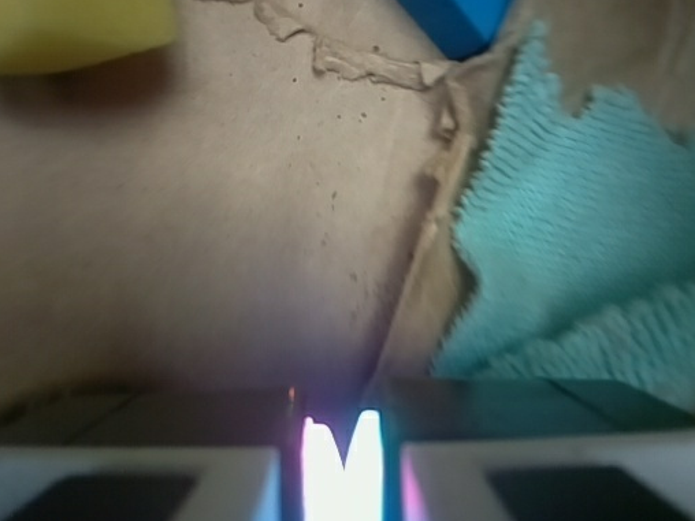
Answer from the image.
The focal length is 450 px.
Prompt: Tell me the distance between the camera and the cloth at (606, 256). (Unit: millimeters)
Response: 100

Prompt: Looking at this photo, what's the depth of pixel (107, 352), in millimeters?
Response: 81

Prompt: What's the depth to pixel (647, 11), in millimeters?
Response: 96

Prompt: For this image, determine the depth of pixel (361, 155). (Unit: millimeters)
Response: 94

